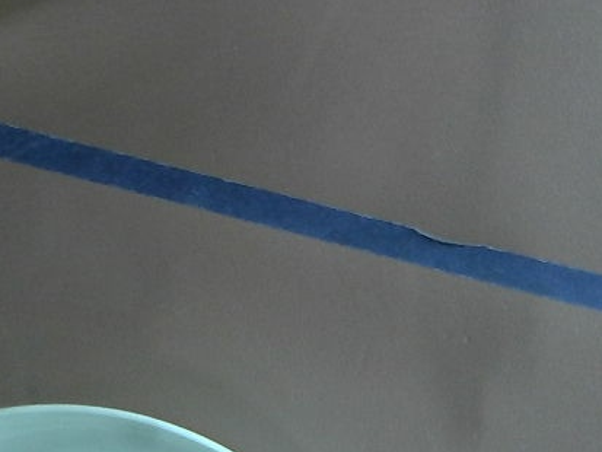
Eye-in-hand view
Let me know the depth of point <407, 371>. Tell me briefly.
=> From the viewpoint of this photo, point <407, 371> is 19.4 cm away.
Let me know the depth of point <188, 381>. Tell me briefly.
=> From the viewpoint of this photo, point <188, 381> is 19.9 cm away.
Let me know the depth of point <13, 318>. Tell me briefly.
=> From the viewpoint of this photo, point <13, 318> is 20.3 cm away.
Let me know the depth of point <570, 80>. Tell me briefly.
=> From the viewpoint of this photo, point <570, 80> is 19.1 cm away.
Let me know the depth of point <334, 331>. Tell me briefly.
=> From the viewpoint of this photo, point <334, 331> is 19.5 cm away.
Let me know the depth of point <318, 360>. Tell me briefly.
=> From the viewpoint of this photo, point <318, 360> is 19.6 cm away.
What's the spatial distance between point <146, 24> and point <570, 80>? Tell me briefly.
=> Straight-line distance, point <146, 24> to point <570, 80>: 12.4 cm.
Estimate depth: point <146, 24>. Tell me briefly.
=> The depth of point <146, 24> is 20.0 cm.
